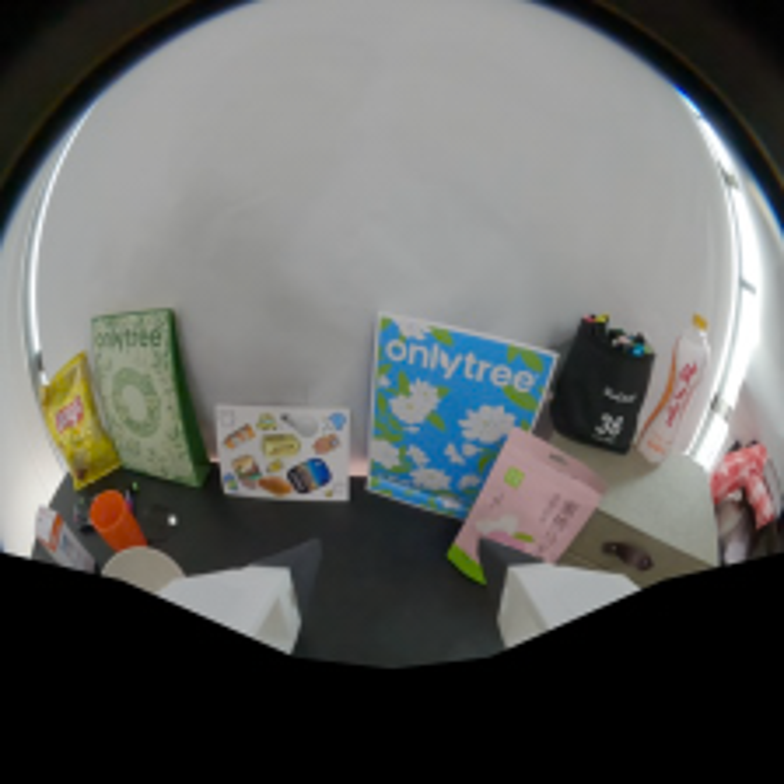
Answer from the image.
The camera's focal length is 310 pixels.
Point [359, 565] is 0 mm above the work surface.
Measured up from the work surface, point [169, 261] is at 356 mm.
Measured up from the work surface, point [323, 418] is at 126 mm.
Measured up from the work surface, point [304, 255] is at 350 mm.
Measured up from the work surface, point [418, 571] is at 0 mm.
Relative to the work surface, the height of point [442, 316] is 285 mm.
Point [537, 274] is 363 mm above the work surface.
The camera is 386 mm above the work surface.
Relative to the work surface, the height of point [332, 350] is 229 mm.
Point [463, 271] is 347 mm above the work surface.
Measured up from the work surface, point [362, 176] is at 449 mm.
